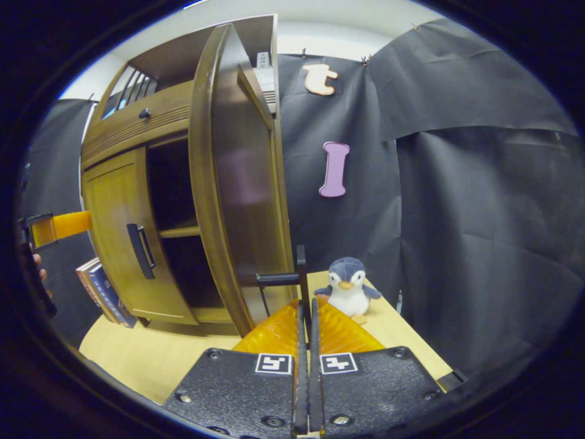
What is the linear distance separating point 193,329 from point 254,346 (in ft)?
1.785

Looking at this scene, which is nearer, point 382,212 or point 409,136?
point 409,136

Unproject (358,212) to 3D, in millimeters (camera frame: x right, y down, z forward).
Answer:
(350, -43, 993)

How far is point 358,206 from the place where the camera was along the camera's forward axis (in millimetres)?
987

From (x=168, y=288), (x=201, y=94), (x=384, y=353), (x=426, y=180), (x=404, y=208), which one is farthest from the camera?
(x=404, y=208)

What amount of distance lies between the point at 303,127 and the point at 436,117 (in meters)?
0.650

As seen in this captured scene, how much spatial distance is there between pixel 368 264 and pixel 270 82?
3.492 feet

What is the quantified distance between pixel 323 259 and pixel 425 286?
1.808 feet

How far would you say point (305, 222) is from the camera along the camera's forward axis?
0.986 m

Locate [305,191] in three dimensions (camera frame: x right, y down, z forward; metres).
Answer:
(0.064, -0.160, 0.960)

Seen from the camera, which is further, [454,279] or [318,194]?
[318,194]

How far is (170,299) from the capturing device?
0.355m

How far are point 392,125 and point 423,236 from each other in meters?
0.639

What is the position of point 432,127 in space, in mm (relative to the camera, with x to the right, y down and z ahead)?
(508, -396, 504)

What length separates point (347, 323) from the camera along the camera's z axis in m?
0.092

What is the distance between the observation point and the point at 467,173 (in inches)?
16.27

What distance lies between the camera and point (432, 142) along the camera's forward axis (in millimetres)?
529

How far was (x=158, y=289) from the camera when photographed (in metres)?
0.347

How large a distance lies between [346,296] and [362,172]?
0.758 metres

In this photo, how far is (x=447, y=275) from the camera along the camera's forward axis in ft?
1.654

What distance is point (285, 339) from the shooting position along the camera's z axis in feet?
0.268

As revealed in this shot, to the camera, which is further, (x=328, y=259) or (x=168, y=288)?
(x=328, y=259)

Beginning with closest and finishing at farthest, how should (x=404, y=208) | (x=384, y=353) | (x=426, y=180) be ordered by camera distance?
(x=384, y=353) → (x=426, y=180) → (x=404, y=208)
